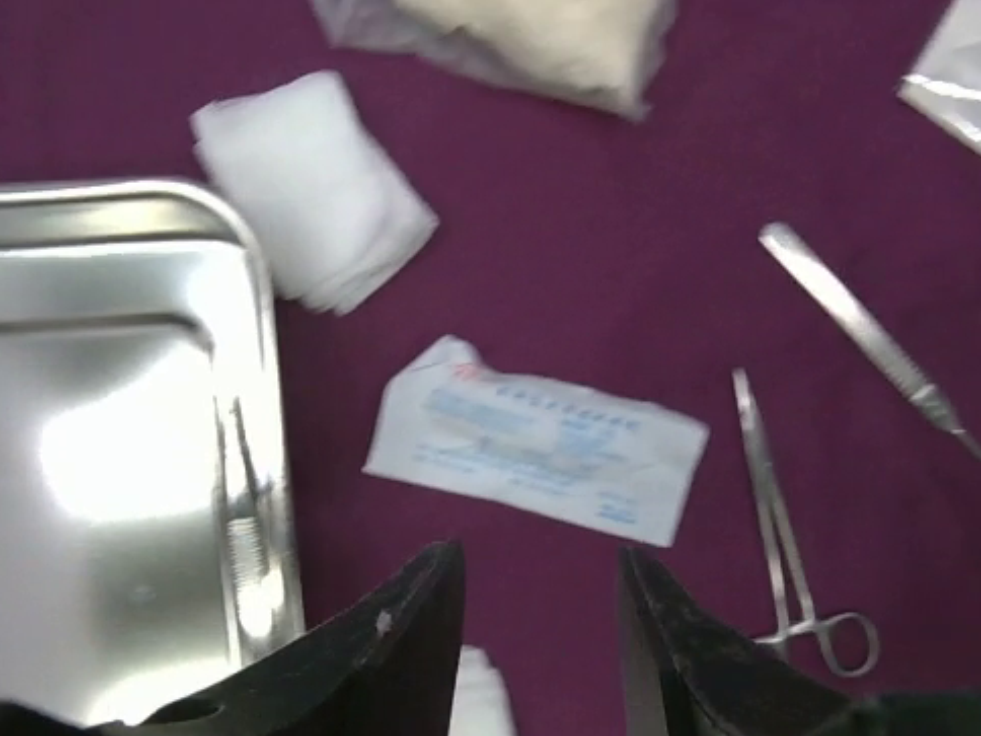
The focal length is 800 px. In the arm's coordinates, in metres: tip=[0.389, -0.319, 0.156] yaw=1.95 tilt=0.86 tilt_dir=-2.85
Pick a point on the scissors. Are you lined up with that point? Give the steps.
Scissors: pixel (775, 522)
Going straight down, the gripper lands at: (511, 506)
Gap right in the image ≈ 0.099 m
Gap up in the image ≈ -0.007 m
Image right, in the arm's axes = (cos(yaw), sin(yaw)) = (cos(1.95), sin(1.95)) = (-0.370, 0.929)
Image up, in the arm's axes = (-sin(yaw), cos(yaw)) = (-0.929, -0.370)
Move = gap right × image right + gap up × image up = 0.099 × (-0.370, 0.929) + (-0.007) × (-0.929, -0.370) = (-0.030, 0.095) m
New position = tip + move = (0.389, -0.319) + (-0.030, 0.095) = (0.359, -0.224) m
Length of the move = √((-0.030)² + 0.095²) = 0.100 m
Lined up (within 0.02 m)? 0.100 ≥ 0.02, so no
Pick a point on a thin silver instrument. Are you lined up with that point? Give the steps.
Thin silver instrument: pixel (779, 238)
Going straight down, the gripper lands at: (511, 506)
Gap right in the image ≈ 0.098 m
Gap up in the image ≈ 0.099 m
Image right, in the arm's axes = (cos(yaw), sin(yaw)) = (cos(1.95), sin(1.95)) = (-0.370, 0.929)
Image up, in the arm's axes = (-sin(yaw), cos(yaw)) = (-0.929, -0.370)
Move = gap right × image right + gap up × image up = 0.098 × (-0.370, 0.929) + 0.099 × (-0.929, -0.370) = (-0.128, 0.054) m
New position = tip + move = (0.389, -0.319) + (-0.128, 0.054) = (0.261, -0.265) m
Length of the move = √((-0.128)² + 0.054²) = 0.139 m
Lined up (within 0.02 m)? 0.139 ≥ 0.02, so no
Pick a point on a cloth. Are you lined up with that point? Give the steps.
Cloth: pixel (339, 219)
Going straight down, the gripper lands at: (511, 506)
Gap right in the image ≈ -0.058 m
Gap up in the image ≈ 0.098 m
Image right, in the arm's axes = (cos(yaw), sin(yaw)) = (cos(1.95), sin(1.95)) = (-0.370, 0.929)
Image up, in the arm's axes = (-sin(yaw), cos(yaw)) = (-0.929, -0.370)
Move = gap right × image right + gap up × image up = -0.058 × (-0.370, 0.929) + 0.098 × (-0.929, -0.370) = (-0.070, -0.090) m
New position = tip + move = (0.389, -0.319) + (-0.070, -0.090) = (0.319, -0.409) m
Length of the move = √((-0.070)² + (-0.090)²) = 0.114 m
Lined up (within 0.02 m)? 0.114 ≥ 0.02, so no
